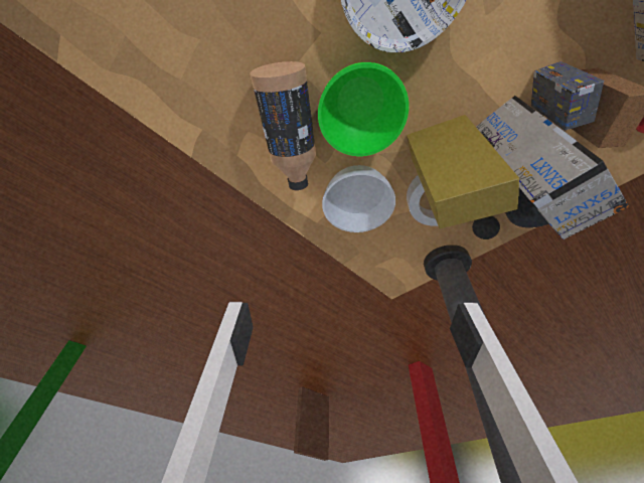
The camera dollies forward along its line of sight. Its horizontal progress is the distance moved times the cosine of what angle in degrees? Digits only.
46
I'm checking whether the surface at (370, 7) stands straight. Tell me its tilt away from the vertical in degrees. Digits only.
90
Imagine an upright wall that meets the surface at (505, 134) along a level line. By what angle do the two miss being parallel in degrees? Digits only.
0
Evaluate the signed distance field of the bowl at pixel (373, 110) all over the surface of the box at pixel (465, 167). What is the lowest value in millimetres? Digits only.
29
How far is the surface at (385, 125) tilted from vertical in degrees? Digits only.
30
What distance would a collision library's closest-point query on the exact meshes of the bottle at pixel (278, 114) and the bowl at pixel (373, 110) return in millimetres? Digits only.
11
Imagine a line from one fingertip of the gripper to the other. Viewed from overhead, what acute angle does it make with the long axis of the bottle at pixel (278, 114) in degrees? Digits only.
85
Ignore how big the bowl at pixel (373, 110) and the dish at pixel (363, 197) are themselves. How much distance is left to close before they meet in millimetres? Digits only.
31
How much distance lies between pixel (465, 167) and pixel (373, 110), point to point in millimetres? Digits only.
151
